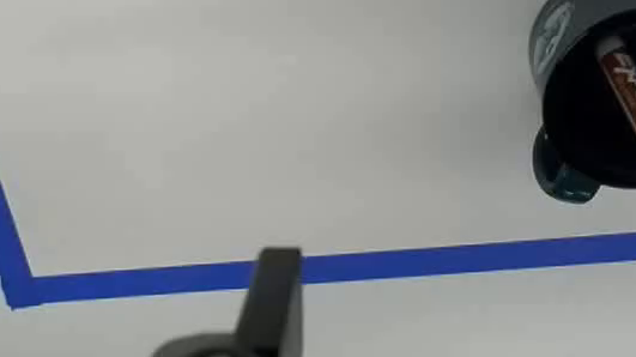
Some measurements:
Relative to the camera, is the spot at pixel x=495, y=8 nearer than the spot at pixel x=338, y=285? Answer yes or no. Yes
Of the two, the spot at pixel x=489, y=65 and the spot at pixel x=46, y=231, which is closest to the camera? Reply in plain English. In the comparison between the spot at pixel x=489, y=65 and the spot at pixel x=46, y=231, the closer to the camera is the spot at pixel x=489, y=65.
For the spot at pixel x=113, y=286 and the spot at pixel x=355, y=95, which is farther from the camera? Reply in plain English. Comparing the spot at pixel x=355, y=95 and the spot at pixel x=113, y=286, the more distant object is the spot at pixel x=113, y=286.
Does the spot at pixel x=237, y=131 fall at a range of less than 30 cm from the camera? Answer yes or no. No
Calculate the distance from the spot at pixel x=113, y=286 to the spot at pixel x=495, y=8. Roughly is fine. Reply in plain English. The distance from the spot at pixel x=113, y=286 to the spot at pixel x=495, y=8 is 33 cm.
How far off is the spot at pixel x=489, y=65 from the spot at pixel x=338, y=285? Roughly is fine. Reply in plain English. Going straight from the spot at pixel x=338, y=285 to the spot at pixel x=489, y=65 covers 20 cm.
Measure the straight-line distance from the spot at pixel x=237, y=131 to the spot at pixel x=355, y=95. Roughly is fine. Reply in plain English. The spot at pixel x=355, y=95 lies at a distance from the spot at pixel x=237, y=131 of about 8 cm.
